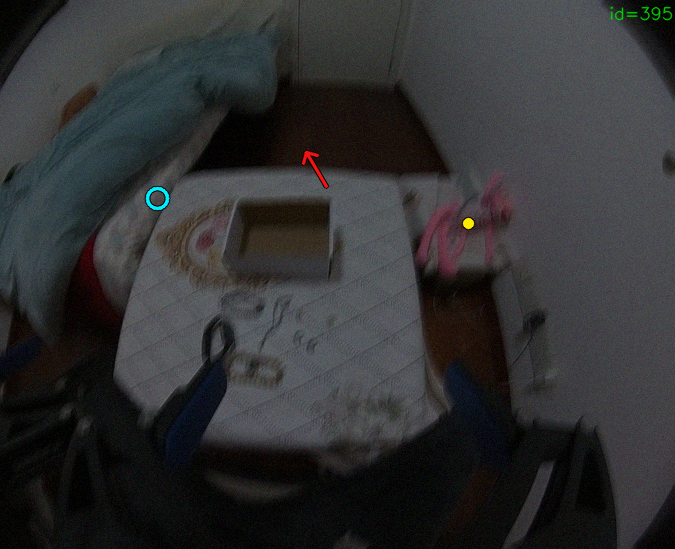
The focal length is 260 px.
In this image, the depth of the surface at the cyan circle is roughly 52.4 cm.
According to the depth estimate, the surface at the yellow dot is 82.7 cm from the camera.
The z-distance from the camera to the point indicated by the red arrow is 129.0 cm.
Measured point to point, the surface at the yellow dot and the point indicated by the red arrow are 94.2 cm apart.
